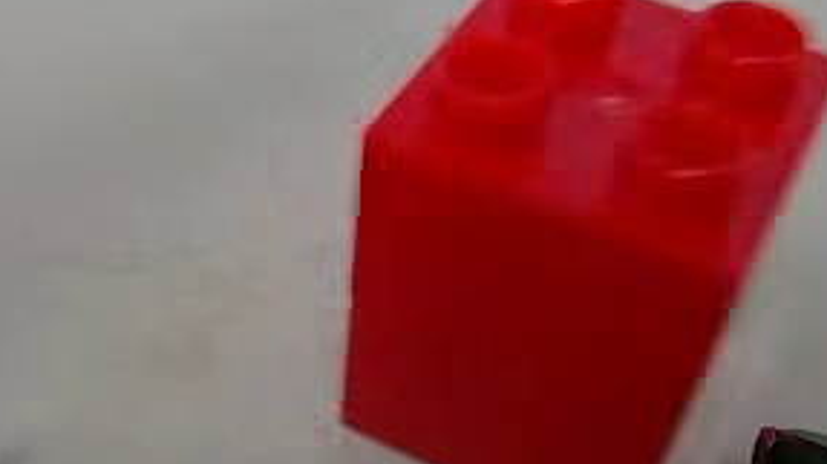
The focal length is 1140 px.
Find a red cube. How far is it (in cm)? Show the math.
Position in the image: (586, 269)
Edges: (368, 129), (737, 299)
Apparent size = √((737 − 368)² + (299 − 129)²) = 406 px
Actual size ≈ 3.0 cm
Distance = focal length × actual size / apparent size = 1140 × 3.0 / 406 = 8.4 cm
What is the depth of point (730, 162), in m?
0.081
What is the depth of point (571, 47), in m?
0.094
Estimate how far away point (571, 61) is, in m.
0.094
